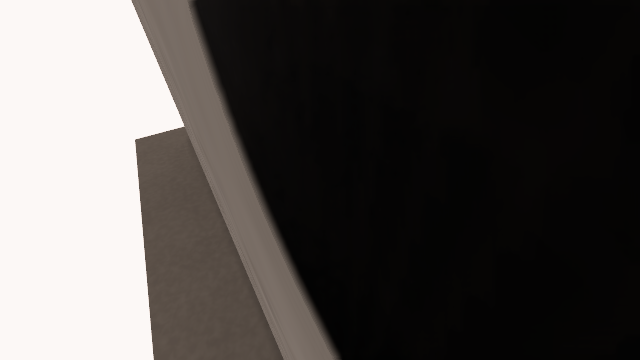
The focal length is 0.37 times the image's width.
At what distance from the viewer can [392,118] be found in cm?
11.6

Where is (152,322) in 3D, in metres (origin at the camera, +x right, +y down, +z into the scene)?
(-0.955, 0.812, 1.432)

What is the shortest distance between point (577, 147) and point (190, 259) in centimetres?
201.2

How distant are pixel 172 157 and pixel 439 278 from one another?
3.09 metres

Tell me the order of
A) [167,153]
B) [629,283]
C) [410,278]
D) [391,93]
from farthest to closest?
[167,153]
[410,278]
[391,93]
[629,283]

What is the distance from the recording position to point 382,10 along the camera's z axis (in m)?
0.10

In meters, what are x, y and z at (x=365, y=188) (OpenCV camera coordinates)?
(0.029, 0.005, 0.158)

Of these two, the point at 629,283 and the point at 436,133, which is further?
the point at 436,133

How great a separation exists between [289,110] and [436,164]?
0.15m

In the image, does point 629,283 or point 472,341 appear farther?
point 472,341

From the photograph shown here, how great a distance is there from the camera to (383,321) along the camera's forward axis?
0.689ft

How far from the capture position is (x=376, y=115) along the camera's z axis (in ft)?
0.41

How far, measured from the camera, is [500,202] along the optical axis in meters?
0.09

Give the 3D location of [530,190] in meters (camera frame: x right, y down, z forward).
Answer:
(0.064, 0.003, 0.077)

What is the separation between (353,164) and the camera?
16.0 cm

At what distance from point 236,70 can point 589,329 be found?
362 millimetres

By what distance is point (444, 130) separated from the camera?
95mm

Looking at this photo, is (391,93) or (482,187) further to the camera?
(391,93)

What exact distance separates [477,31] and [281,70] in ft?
0.51

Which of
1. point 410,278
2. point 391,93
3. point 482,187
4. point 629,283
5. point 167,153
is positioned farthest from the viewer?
point 167,153

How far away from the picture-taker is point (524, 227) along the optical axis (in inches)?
3.24

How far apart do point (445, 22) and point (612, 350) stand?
110mm

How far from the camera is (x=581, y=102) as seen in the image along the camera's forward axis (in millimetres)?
60
